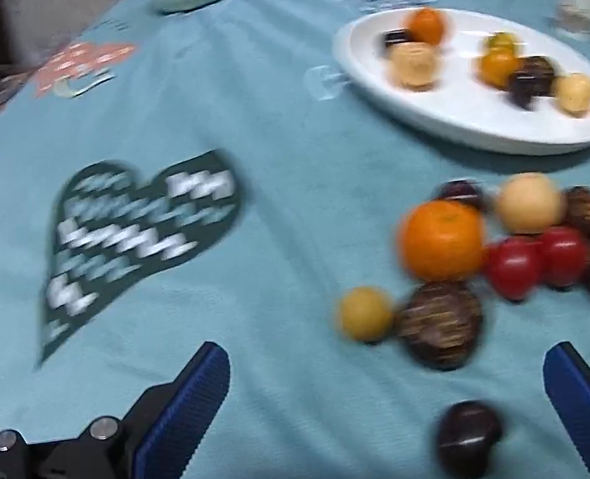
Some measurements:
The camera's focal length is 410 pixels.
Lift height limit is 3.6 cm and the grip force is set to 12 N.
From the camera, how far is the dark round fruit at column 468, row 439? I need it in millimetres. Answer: 125 mm
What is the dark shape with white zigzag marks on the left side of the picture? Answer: A heart printed on the cloth
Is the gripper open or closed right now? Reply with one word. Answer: Open
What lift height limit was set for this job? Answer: 3.6 cm
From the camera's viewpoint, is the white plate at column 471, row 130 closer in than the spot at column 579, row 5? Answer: yes
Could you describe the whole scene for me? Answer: A gripper with dark blue pads reaches over a table covered with a blue-green cloth that has a dark heart printed on it. Small round fruit-like items in orange, yellow, red, tan and dark brown lie on the cloth to the right. More of them sit on a white dish at the back.
